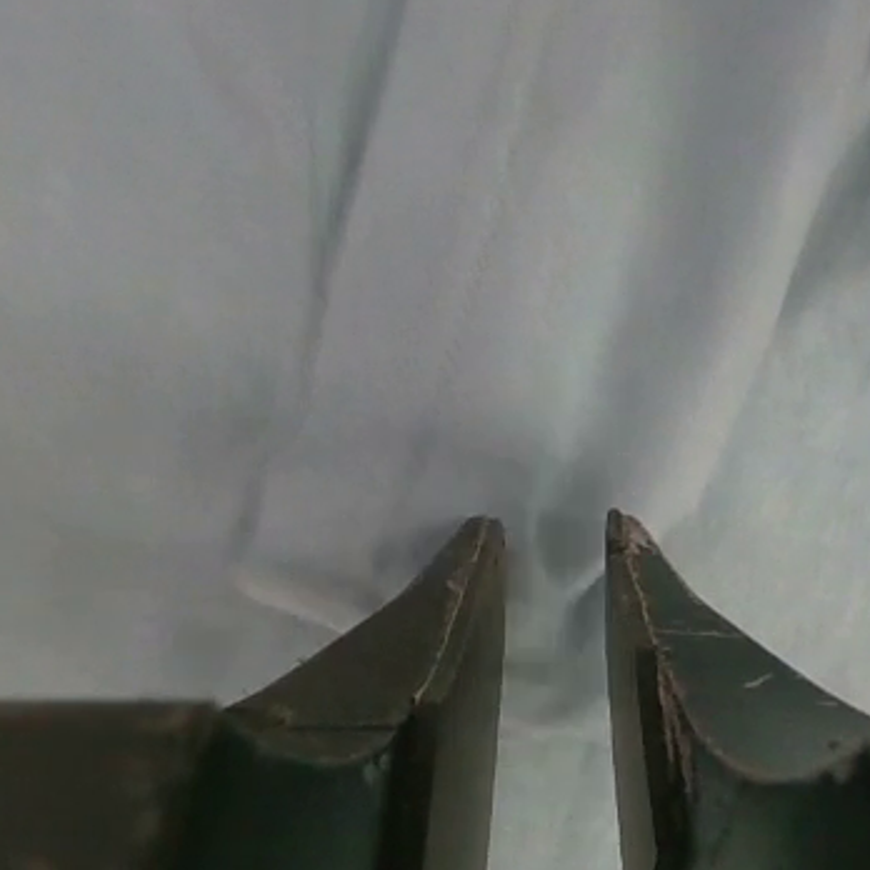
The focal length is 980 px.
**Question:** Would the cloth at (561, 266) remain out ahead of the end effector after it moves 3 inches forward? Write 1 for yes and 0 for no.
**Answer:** 0

